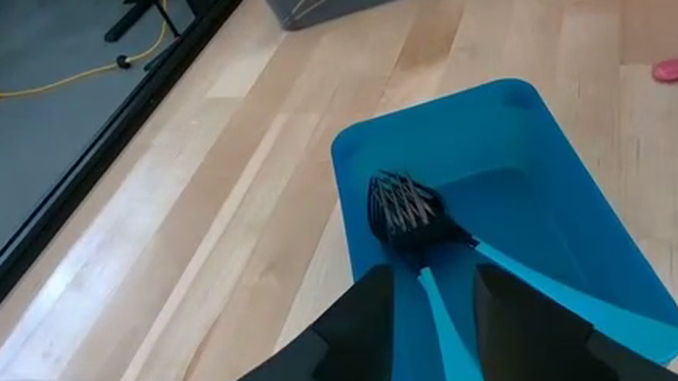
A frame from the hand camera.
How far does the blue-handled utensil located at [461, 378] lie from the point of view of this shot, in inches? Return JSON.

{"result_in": 7.7}

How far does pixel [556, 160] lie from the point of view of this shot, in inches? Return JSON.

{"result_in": 11.0}

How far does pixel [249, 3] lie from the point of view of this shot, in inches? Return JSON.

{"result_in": 24.8}

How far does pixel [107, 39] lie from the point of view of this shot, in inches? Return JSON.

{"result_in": 113.1}

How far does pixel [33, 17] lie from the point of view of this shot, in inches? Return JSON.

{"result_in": 134.9}

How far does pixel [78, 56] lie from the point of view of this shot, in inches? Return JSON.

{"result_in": 111.9}

